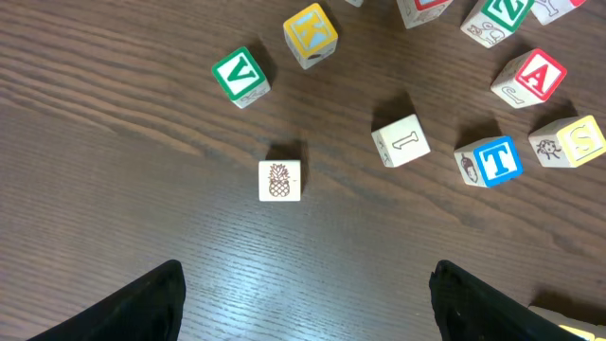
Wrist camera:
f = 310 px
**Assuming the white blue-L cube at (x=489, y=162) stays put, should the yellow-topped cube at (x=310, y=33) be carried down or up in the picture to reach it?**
down

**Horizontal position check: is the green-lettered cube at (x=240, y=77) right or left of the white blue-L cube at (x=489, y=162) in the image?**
left

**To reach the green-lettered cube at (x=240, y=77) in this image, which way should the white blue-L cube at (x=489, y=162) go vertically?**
up

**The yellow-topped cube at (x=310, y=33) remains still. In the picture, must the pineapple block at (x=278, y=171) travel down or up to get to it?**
up

